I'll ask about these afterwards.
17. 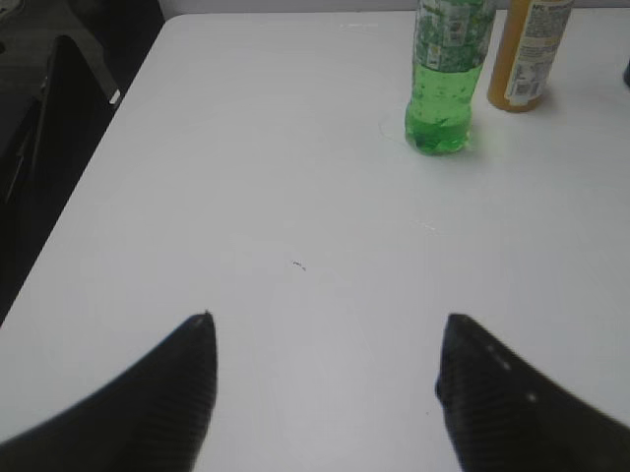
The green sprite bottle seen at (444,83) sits 40.4 cm from the camera.
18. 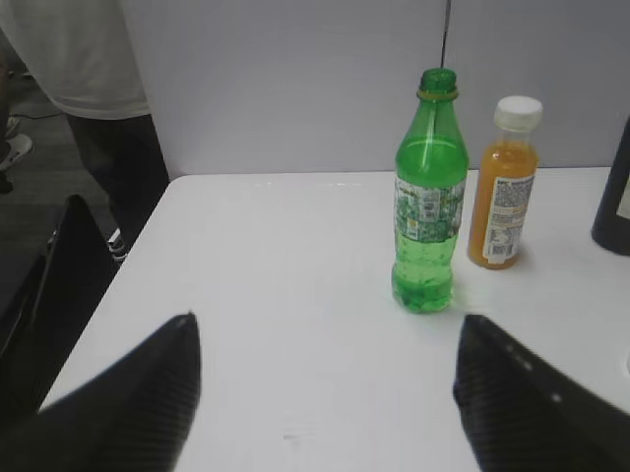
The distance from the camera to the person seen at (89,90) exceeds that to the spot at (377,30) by 18.8 cm.
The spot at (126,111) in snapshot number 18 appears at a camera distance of 80.3 cm.
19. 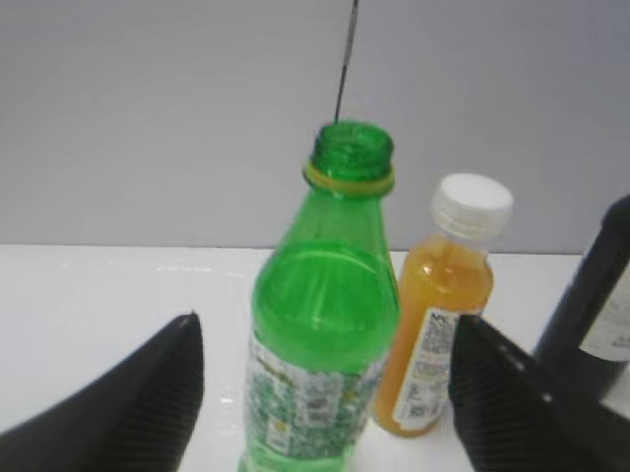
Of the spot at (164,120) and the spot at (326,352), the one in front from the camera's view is the spot at (326,352).
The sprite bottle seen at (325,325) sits 17.3 cm from the camera.
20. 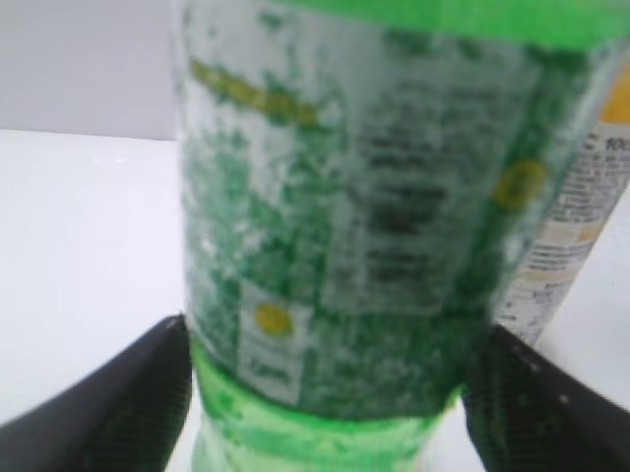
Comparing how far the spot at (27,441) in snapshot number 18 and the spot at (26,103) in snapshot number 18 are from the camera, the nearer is the spot at (27,441) in snapshot number 18.
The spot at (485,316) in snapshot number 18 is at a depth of 48.1 cm.
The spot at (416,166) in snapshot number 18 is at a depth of 39.3 cm.
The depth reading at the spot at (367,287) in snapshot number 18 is 52.6 cm.
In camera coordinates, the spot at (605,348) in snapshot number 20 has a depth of 22.6 cm.
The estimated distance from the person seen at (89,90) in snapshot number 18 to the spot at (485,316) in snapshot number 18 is 67.9 cm.
